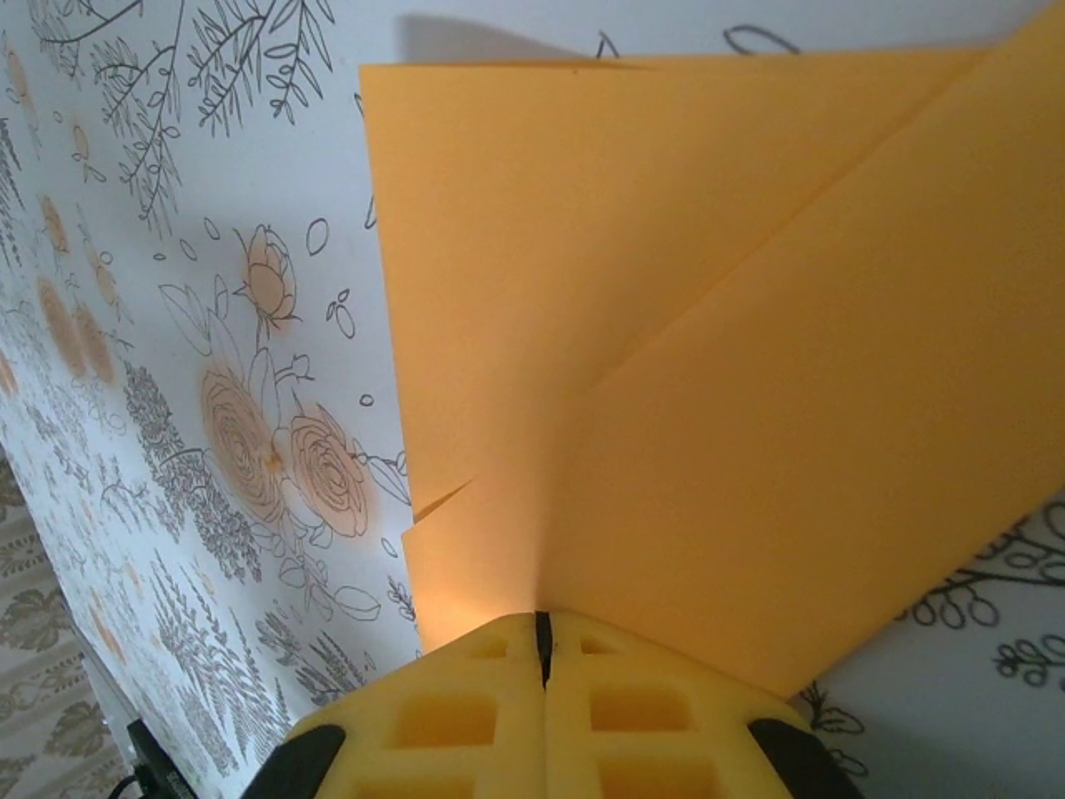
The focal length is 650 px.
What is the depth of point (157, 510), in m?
0.235
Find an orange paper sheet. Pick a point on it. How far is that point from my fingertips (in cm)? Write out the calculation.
Where the fingertips would meet: at (545, 646), depth: about 9.3 cm
Orange paper sheet: at (729, 415), depth: about 6.3 cm
Ahead = object depth - fingertip depth = 6.3 - 9.3 = -3.0 cm
Right of the fingertips: about 1.7 cm
Down from the fingertips: about -3.4 cm
Distance = sqrt(ahead^2 + right^2 + down^2) = sqrt((-3.0)^2 + 1.7^2 + (-3.4)^2) = 4.8 cm
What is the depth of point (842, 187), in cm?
5.0
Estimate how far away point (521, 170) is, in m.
0.070
